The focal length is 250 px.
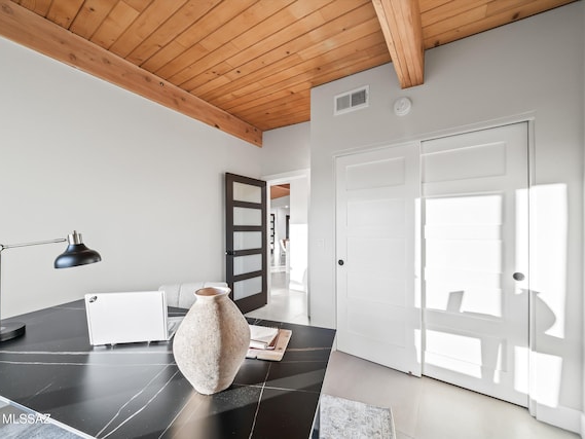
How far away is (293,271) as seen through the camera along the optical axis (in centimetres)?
532

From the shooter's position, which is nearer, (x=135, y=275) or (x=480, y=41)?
(x=480, y=41)

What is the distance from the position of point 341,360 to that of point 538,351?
1451 millimetres

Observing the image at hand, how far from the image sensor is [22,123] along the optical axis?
1.71 metres

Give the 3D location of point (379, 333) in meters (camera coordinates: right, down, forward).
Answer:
(0.81, 1.06, 2.33)

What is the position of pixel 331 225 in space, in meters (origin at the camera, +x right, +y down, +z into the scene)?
(0.41, 0.07, 2.62)

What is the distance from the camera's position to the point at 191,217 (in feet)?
9.55

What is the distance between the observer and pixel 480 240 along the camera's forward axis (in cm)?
194

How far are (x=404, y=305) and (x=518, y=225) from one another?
1.04 m

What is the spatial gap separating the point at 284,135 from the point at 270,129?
27 centimetres

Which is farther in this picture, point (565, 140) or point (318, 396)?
point (565, 140)

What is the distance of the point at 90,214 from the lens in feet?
6.70

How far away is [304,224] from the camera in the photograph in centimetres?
525

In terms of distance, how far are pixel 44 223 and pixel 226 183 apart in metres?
1.82

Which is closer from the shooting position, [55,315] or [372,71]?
[55,315]

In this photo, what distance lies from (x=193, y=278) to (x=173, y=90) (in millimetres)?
2078

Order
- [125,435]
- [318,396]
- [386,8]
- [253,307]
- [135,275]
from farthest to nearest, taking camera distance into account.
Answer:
1. [253,307]
2. [135,275]
3. [386,8]
4. [318,396]
5. [125,435]

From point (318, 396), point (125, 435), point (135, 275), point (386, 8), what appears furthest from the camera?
point (135, 275)

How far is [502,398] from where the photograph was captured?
184 cm

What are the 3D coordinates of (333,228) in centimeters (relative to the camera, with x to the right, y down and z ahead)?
(42, 10, 261)

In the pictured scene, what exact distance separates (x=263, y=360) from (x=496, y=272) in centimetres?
185

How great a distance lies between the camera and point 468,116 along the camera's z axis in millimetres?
1957

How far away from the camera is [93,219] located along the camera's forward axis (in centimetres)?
205
